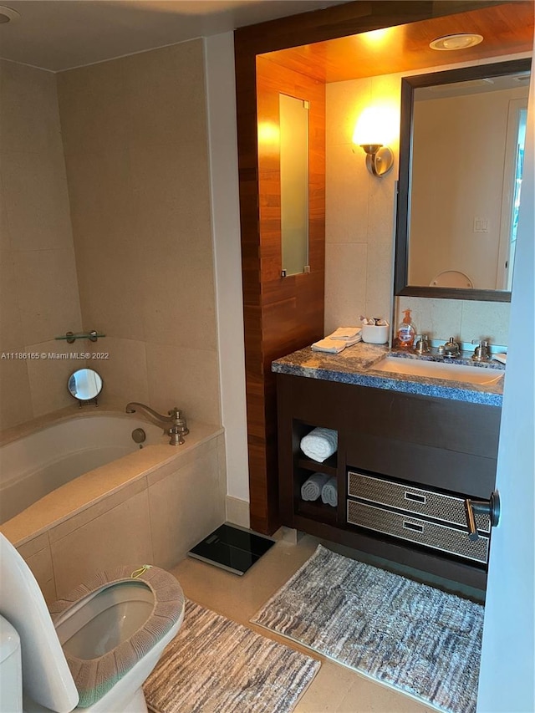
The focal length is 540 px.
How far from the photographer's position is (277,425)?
2.40 meters

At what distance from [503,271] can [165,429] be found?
1632 mm

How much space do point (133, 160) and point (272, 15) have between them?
2.94 feet

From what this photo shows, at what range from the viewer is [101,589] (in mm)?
1671

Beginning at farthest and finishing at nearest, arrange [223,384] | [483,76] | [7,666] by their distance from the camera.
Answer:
[223,384] > [483,76] > [7,666]

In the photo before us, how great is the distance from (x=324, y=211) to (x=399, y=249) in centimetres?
43

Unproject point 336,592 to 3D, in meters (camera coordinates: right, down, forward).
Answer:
(0.28, 0.96, 2.18)

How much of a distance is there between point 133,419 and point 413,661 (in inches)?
65.0

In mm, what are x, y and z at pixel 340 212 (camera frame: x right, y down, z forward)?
(347, -682, 2553)

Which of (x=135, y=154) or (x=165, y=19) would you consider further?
(x=135, y=154)

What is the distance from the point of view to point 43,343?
2.75m

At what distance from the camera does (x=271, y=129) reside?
2.18 meters

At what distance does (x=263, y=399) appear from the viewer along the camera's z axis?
237 cm

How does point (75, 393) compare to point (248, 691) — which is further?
point (75, 393)

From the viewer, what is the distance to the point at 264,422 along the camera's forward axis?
240 cm

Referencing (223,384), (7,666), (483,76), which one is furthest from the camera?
(223,384)

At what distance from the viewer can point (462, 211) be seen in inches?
88.3

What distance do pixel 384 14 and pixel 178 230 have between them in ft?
3.81

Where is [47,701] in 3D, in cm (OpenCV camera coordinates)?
(-51, 79, 123)

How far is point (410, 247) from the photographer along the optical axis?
7.80 feet

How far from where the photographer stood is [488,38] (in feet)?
6.30

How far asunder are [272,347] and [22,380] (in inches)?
50.8

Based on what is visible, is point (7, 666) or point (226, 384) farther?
point (226, 384)
